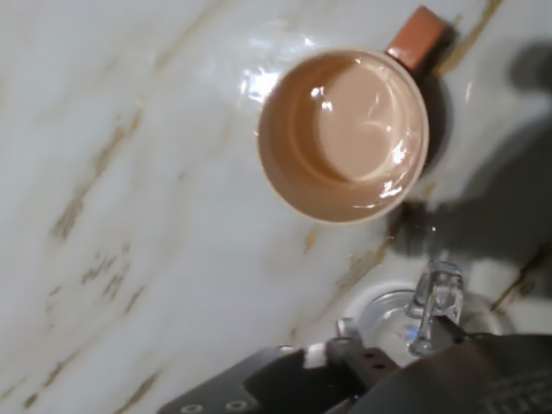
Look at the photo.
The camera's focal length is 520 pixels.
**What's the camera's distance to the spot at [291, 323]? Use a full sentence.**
The spot at [291, 323] is at a depth of 384 mm.

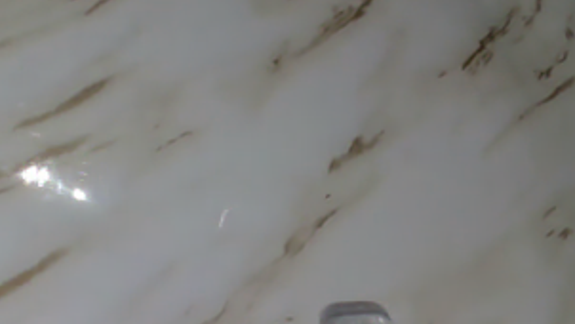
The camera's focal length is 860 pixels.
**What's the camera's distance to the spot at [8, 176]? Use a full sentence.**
The spot at [8, 176] is at a depth of 481 mm.

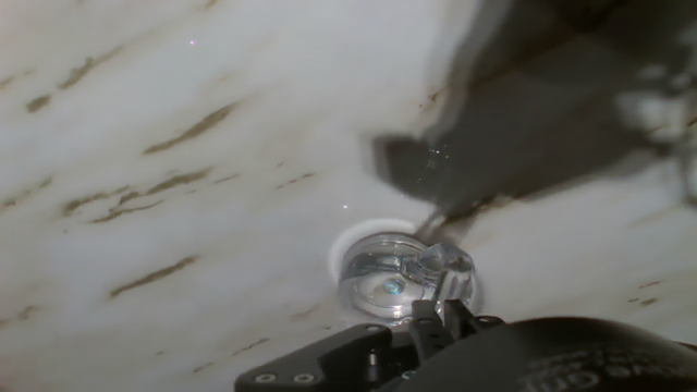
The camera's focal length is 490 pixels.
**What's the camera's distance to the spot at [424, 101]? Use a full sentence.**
The spot at [424, 101] is at a depth of 279 mm.

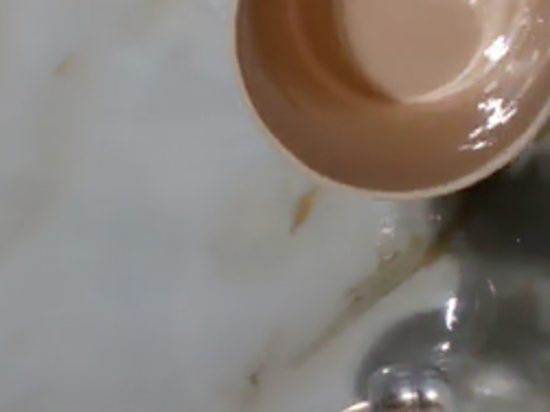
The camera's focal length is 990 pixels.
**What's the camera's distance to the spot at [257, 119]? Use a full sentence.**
The spot at [257, 119] is at a depth of 244 mm.

